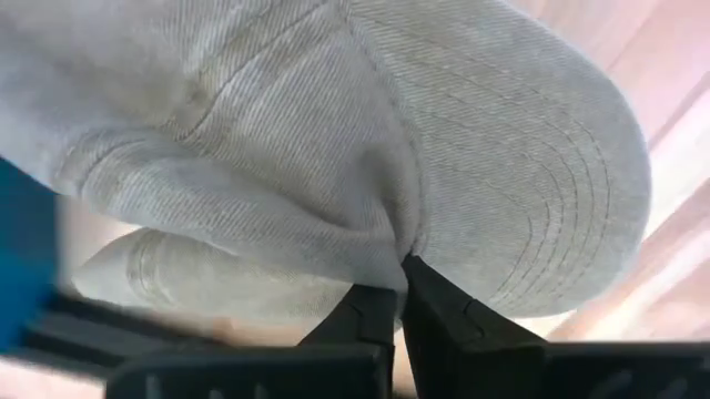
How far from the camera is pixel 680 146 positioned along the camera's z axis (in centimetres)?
20.0

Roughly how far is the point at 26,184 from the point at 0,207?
1.7cm

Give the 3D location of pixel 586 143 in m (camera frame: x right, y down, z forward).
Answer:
(0.076, -0.020, 0.118)

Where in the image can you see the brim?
[488,211]

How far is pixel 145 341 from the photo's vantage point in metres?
0.290

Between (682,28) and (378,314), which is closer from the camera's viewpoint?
(378,314)

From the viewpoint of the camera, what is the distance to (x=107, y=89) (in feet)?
0.361

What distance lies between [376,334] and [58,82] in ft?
0.395

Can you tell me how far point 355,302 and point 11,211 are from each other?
23.1 centimetres

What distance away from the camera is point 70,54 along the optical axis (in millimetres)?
108

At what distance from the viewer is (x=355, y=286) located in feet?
0.270

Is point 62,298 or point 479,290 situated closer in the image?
point 479,290

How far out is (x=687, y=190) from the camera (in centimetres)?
21.4

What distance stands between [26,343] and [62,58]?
0.294 metres

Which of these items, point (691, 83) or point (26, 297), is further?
point (26, 297)

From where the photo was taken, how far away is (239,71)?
0.332ft

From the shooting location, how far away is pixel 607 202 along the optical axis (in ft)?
0.410

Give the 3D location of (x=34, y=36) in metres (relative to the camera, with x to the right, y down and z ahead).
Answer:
(-0.097, -0.050, 0.106)
